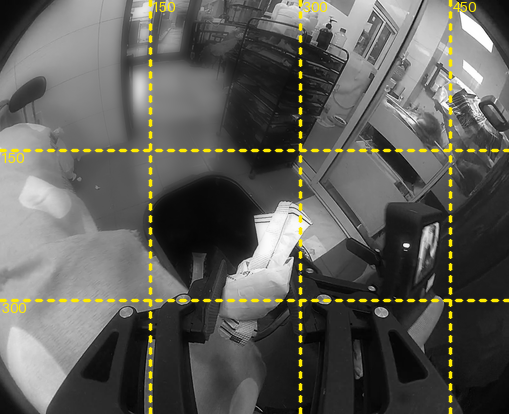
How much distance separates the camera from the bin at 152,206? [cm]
31 cm.
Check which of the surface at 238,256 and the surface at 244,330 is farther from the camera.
The surface at 238,256.
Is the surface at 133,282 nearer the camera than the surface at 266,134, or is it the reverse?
The surface at 133,282.
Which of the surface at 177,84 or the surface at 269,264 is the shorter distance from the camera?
The surface at 269,264.
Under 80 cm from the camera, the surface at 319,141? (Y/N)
N.
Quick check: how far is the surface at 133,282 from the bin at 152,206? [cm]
22 cm.
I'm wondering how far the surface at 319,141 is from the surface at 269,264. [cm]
167 cm.
